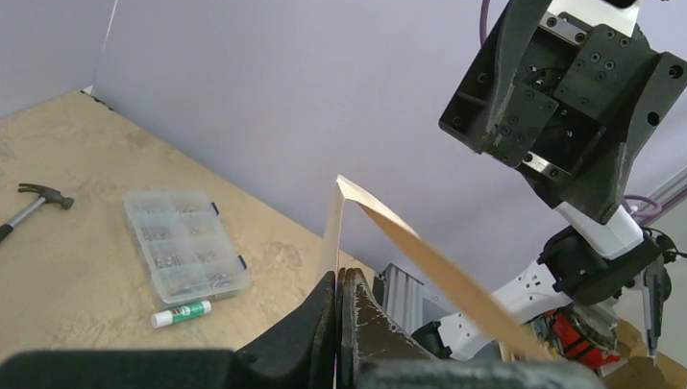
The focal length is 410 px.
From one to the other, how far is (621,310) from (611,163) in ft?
5.396

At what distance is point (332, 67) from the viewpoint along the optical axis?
76.1 centimetres

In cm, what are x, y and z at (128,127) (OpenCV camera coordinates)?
(-41.8, -13.0, 82.8)

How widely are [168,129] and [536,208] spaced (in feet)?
2.563

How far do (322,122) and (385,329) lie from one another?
750 mm

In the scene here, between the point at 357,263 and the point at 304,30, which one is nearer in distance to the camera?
the point at 304,30

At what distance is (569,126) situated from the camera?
269 mm

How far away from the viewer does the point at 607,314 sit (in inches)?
55.26

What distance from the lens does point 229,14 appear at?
75.1cm

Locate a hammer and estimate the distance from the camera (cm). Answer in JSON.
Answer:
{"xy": [30, 209], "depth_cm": 58.8}

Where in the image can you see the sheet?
(433, 260)

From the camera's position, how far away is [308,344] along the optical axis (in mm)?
80

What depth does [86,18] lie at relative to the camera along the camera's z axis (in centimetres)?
74.0

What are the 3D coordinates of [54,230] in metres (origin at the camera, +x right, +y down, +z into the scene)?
(-0.403, 0.050, 0.594)

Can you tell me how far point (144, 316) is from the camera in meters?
0.573

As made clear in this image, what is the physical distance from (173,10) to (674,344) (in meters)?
3.035

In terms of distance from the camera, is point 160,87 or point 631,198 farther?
point 160,87

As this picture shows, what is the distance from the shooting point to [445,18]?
2.244ft

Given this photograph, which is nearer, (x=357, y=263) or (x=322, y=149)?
(x=322, y=149)
